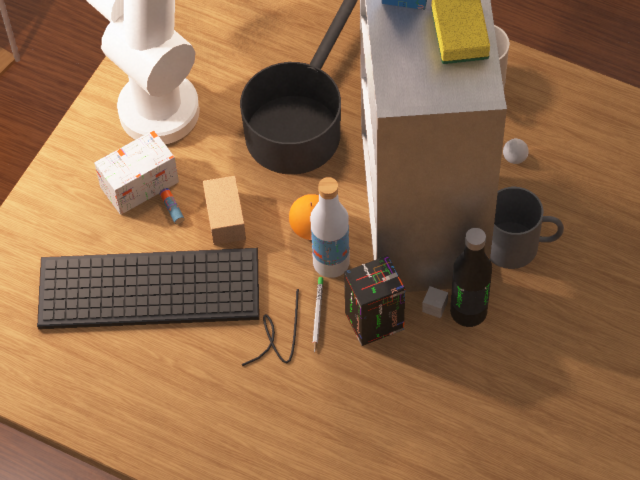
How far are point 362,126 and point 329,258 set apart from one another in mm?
282

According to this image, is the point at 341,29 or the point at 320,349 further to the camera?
the point at 341,29

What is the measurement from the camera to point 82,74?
411.1cm

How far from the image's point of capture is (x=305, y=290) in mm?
2890

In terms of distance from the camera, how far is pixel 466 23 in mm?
2502

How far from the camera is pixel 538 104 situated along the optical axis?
3.070 meters

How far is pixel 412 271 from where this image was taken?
111.33 inches

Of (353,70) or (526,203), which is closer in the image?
(526,203)

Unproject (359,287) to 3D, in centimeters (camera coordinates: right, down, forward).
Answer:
(6.1, 7.3, 273.5)

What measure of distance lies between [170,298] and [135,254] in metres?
0.106

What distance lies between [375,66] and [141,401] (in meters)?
0.680

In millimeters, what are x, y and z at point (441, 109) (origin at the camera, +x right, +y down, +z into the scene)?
(169, -181, 2463)

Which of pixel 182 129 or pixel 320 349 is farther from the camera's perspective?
pixel 182 129

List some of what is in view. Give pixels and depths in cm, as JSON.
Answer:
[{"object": "keyboard", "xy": [148, 288], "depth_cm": 288.3}, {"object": "bottle", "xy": [471, 281], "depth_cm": 272.6}]

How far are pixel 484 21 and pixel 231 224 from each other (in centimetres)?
61.5

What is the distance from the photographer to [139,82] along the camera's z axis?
9.496 ft

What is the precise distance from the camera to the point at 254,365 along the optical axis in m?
2.821

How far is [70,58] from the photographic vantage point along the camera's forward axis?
4136 millimetres
